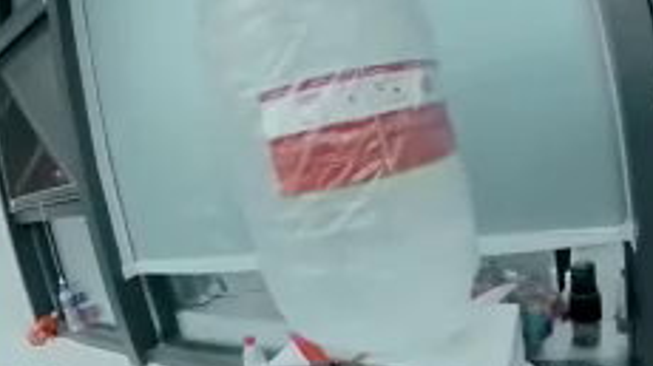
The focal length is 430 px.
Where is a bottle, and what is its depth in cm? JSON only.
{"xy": [313, 32], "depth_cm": 36.6}
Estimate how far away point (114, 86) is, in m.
1.45
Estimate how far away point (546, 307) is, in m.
1.06
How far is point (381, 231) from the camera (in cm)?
37.9
